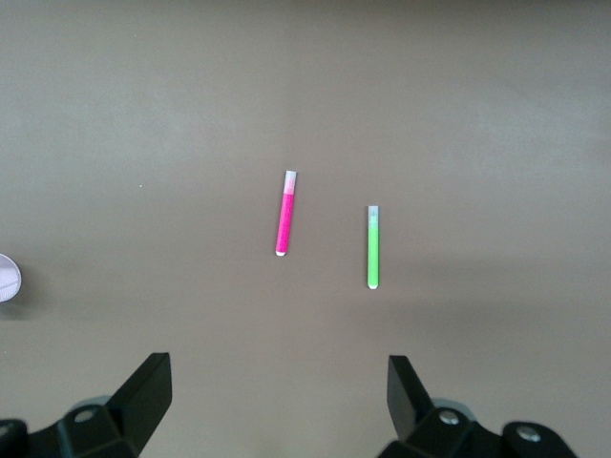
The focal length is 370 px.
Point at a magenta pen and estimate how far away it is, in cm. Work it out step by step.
Position in the image: (291, 176)
Edge pixels: (280, 255), (291, 171)
Size in pixels = sqrt((291 - 280)^2 + (255 - 171)^2) = 85 px
Actual size ≈ 13.3 cm
Distance from the camera = focal length * actual size / size in pixels = 370 * 13.3 / 85 = 57.9 cm
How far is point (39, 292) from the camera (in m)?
0.597
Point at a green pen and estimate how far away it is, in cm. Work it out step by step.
Position in the image: (372, 221)
Edge pixels: (373, 205), (373, 288)
Size in pixels = 288 - 205 = 83 px
Actual size ≈ 13.2 cm
Distance from the camera = focal length * actual size / size in pixels = 370 * 13.2 / 83 = 58.8 cm
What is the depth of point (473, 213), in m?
0.581
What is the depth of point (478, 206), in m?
0.580
